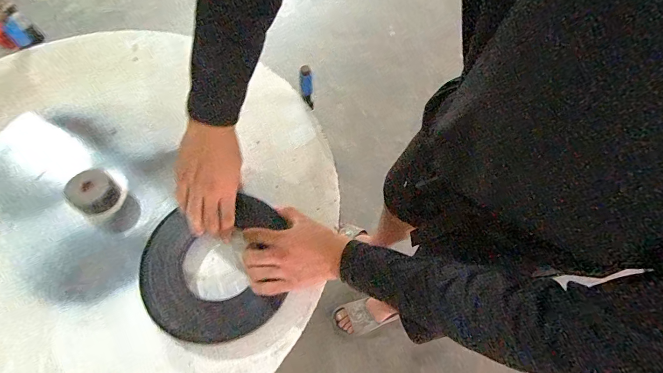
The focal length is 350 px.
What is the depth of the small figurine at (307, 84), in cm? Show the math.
Edge pixels: (307, 65), (310, 108)
True size ≈ 8.5 cm
Size in the image = √((310 - 307)² + (108 - 65)²) = 43 px
Distance from the camera = focal length × true size / size in the image = 350 × 8.5 / 43 = 69.2 cm
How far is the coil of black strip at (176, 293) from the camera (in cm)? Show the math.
Edge pixels: (238, 193), (237, 339)
True size ≈ 21.9 cm
Size in the image = √((238 - 237)² + (339 - 193)²) = 146 px
Distance from the camera = focal length × true size / size in the image = 350 × 21.9 / 146 = 52.5 cm
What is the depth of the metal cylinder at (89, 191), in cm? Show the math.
Edge pixels: (72, 206), (110, 175)
True size ≈ 8.0 cm
Size in the image = √((110 - 72)² + (206 - 175)²) = 49 px
Distance from the camera = focal length × true size / size in the image = 350 × 8.0 / 49 = 57.1 cm
